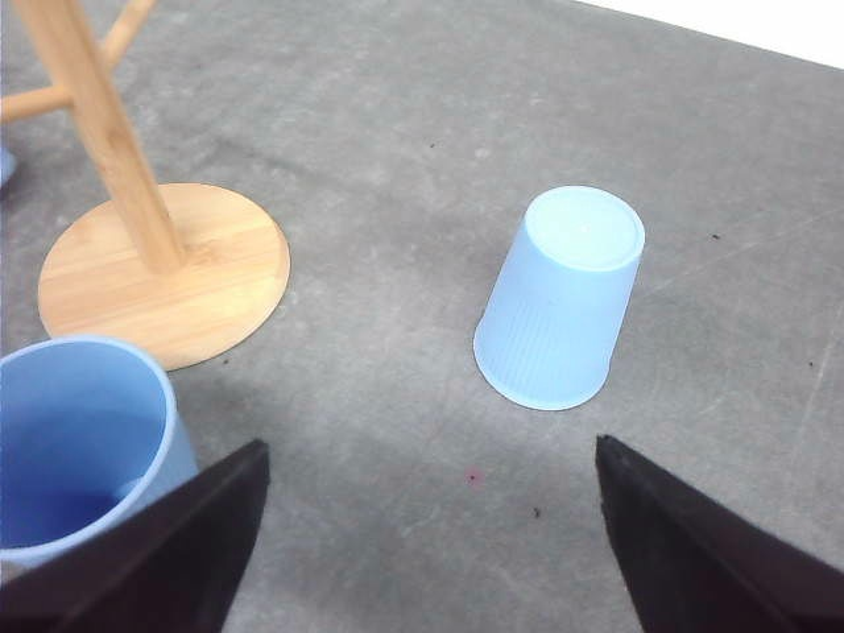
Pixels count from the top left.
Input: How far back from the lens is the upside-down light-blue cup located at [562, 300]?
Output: 281 millimeters
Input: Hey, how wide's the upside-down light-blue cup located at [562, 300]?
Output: 67 millimeters
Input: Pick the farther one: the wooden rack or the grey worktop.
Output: The grey worktop
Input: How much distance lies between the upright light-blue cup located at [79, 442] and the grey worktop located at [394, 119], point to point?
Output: 341 millimeters
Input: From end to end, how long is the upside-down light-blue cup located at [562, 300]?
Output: 126 millimeters
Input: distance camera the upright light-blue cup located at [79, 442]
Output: 264 millimeters
